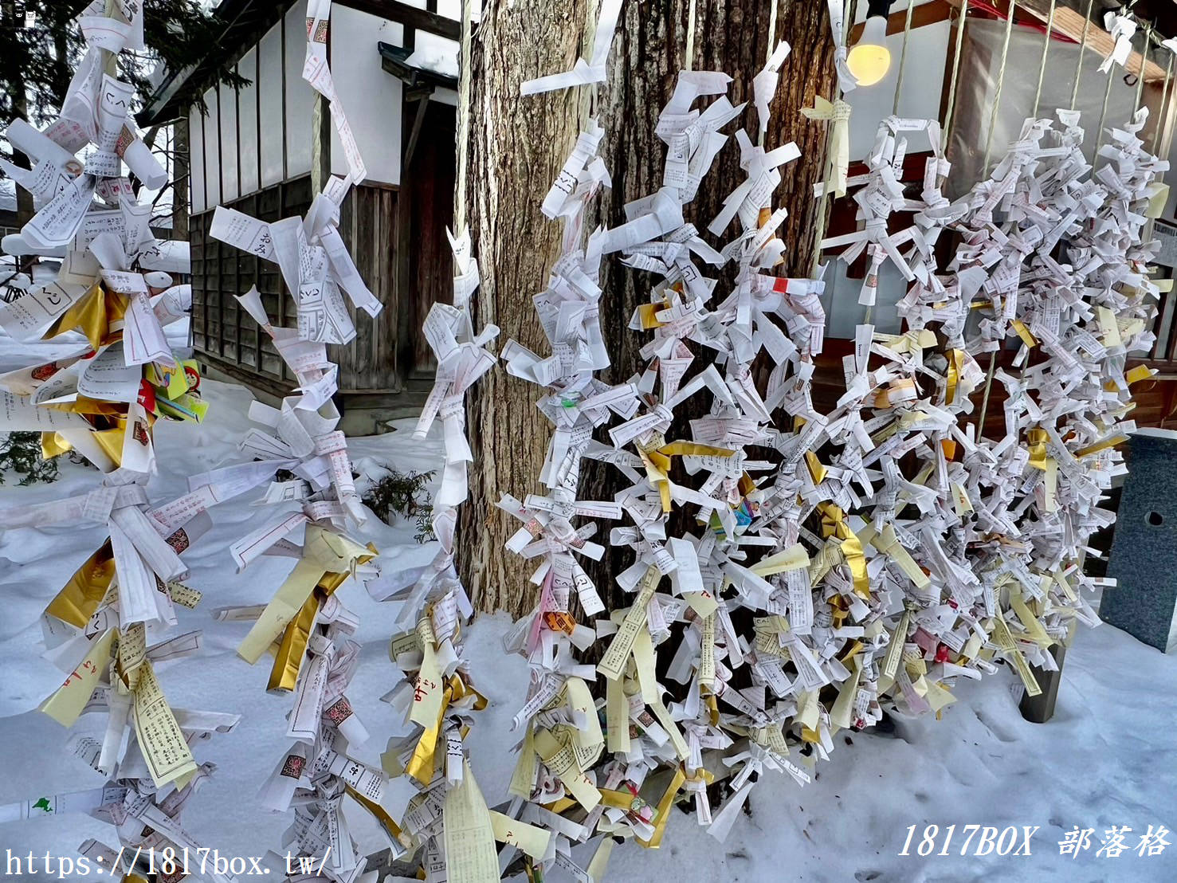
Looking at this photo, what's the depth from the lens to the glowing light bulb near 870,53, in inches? Around 46.1 in.
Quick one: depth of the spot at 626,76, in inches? 40.2 in or so.
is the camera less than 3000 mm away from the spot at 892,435 Yes
